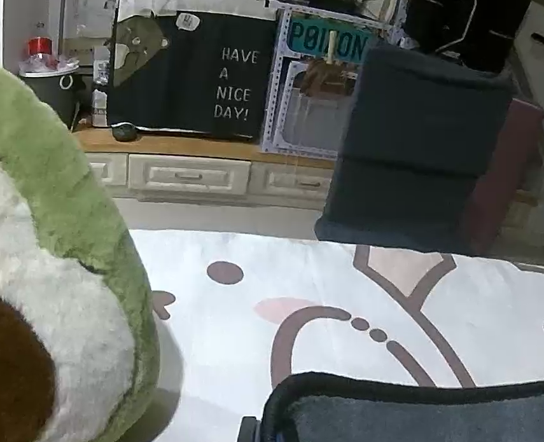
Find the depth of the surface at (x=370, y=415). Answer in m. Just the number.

0.166

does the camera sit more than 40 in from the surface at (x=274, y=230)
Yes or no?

yes

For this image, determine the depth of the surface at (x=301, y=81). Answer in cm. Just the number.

175.0

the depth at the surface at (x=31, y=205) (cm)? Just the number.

15.0

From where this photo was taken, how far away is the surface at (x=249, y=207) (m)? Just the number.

1.974

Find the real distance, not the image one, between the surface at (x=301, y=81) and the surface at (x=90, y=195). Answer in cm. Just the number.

166.9

